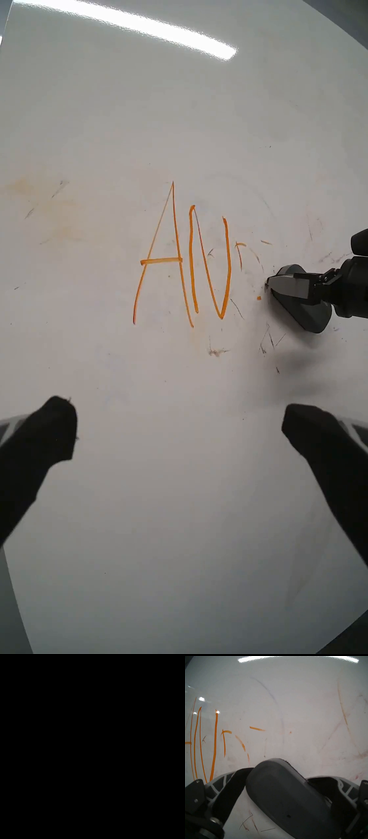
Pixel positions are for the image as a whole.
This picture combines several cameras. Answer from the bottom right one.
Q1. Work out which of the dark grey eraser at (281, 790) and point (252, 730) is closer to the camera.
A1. dark grey eraser at (281, 790)

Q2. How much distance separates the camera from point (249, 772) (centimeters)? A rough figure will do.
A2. 10

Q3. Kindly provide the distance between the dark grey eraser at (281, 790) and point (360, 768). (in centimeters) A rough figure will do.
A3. 9

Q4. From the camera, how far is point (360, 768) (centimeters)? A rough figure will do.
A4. 8

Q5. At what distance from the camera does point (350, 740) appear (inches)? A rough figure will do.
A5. 3

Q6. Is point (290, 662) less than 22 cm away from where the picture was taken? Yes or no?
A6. yes

